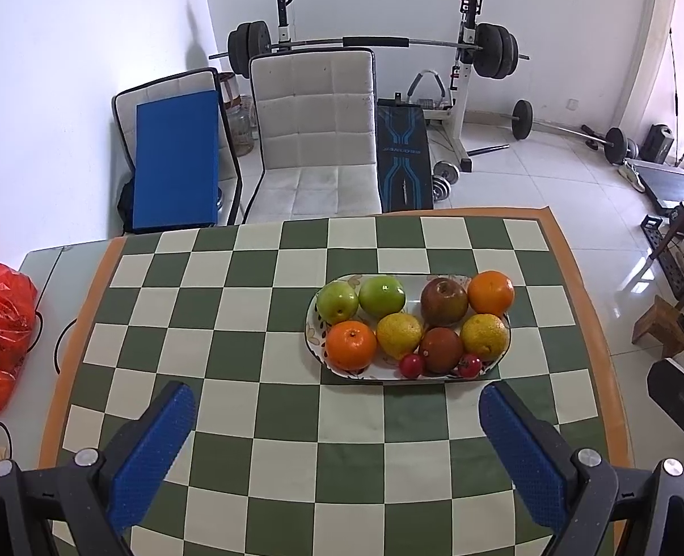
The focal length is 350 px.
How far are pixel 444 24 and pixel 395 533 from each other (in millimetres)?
2347

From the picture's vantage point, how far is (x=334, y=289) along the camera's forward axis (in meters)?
0.444

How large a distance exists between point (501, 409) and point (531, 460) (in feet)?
0.076

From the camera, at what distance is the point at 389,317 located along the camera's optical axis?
1.382 feet

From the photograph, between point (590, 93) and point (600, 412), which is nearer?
point (600, 412)

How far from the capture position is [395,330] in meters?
0.406

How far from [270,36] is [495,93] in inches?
60.87

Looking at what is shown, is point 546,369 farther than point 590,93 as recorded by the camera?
No

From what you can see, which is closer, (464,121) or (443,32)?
(443,32)

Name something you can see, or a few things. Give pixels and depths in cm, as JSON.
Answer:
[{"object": "orange", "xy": [492, 292], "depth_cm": 42.3}, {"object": "yellow citrus", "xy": [399, 335], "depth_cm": 40.4}, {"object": "brown-red fruit", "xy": [443, 300], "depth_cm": 43.0}]

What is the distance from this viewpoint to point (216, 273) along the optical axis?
54.5cm

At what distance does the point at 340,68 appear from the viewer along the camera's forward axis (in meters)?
0.949

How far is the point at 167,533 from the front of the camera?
308mm

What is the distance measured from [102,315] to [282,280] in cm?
33.3

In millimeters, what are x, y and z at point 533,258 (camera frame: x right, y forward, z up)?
(334, 540, 33)

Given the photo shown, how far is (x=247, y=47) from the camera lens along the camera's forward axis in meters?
1.397

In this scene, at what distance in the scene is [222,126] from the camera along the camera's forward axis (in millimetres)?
1041

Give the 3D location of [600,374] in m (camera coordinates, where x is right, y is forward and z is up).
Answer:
(0.393, 0.406, -0.144)
